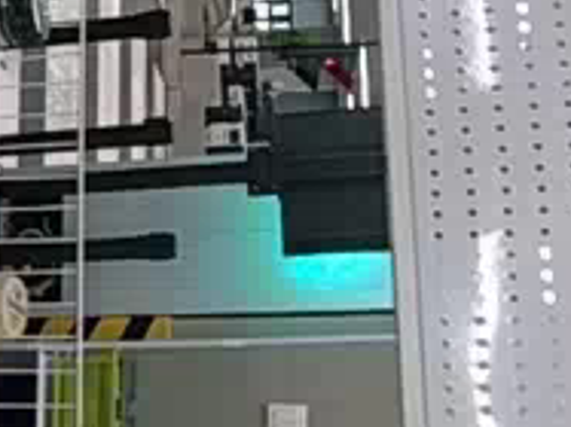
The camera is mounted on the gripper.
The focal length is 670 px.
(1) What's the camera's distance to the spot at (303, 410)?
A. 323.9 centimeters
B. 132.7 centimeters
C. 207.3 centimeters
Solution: C
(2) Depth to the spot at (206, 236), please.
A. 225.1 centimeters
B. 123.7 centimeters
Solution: A
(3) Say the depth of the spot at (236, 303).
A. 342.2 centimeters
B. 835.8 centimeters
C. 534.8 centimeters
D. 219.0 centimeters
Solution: D
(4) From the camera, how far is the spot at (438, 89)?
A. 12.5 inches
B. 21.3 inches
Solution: B
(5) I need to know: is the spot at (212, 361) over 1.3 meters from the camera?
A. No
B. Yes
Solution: B
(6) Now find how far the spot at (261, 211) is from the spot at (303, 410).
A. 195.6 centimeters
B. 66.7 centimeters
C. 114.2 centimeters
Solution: B
